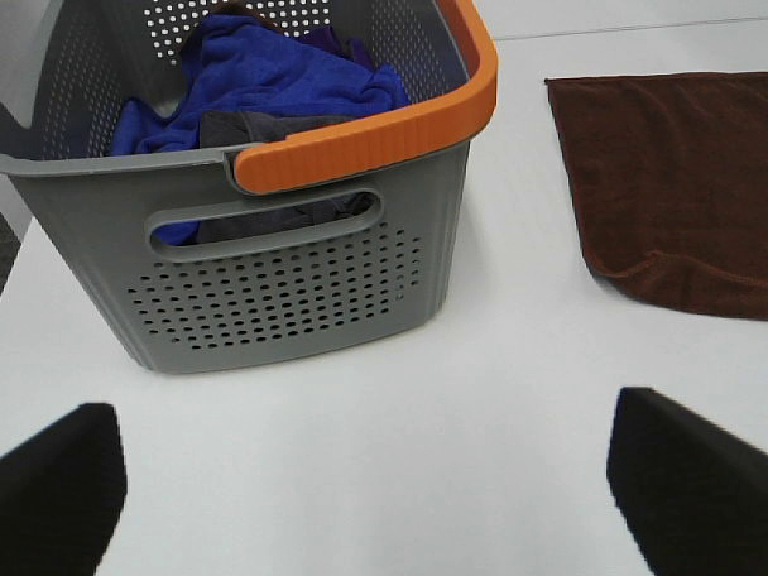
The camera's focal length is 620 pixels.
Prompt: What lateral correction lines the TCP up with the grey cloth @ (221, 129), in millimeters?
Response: Best guess: 105 millimeters left.

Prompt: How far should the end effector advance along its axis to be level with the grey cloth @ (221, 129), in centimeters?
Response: 40.5 centimeters more.

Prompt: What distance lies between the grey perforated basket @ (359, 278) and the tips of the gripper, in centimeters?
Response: 25.5 centimeters away.

